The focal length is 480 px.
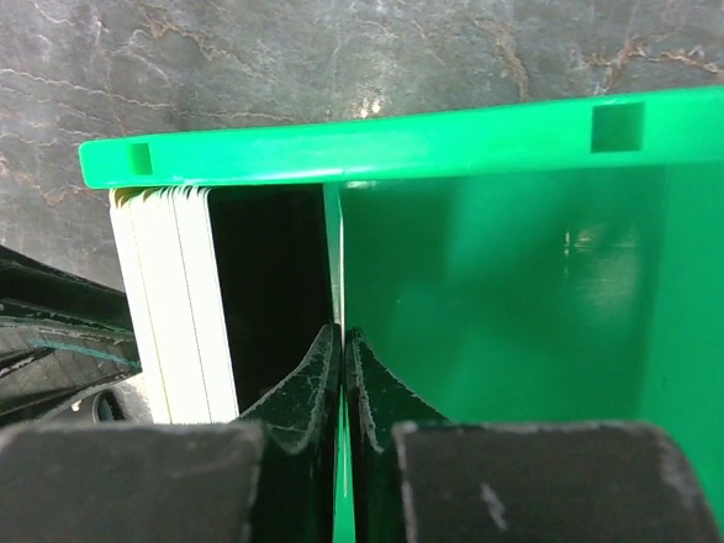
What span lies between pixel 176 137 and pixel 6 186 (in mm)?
189

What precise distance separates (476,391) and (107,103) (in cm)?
18.3

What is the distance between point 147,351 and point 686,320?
16.3 cm

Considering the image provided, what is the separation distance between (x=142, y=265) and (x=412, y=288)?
87 mm

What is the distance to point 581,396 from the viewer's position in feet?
0.53

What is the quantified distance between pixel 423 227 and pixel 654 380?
0.09m

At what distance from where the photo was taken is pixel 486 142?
0.236 feet

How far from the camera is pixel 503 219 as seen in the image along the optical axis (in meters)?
0.15

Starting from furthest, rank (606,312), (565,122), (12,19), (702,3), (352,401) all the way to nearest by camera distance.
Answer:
(12,19), (606,312), (702,3), (352,401), (565,122)

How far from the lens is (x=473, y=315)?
0.541ft

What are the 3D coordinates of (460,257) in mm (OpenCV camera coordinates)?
(32, -5, 160)

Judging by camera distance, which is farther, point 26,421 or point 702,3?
point 26,421

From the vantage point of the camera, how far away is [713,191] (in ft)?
0.44

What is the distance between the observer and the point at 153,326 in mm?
143

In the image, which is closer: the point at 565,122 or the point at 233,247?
the point at 565,122

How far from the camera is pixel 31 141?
0.21m

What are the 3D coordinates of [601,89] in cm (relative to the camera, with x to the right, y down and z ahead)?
(6.8, -5.2, 13.9)

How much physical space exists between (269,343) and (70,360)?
0.07 m

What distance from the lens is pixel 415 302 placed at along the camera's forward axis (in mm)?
169

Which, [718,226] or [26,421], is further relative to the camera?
[26,421]

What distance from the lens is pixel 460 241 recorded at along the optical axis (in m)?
0.16

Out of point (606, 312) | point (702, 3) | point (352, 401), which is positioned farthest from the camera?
point (606, 312)

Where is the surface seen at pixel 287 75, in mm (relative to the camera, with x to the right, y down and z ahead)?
(-26, -67, 166)
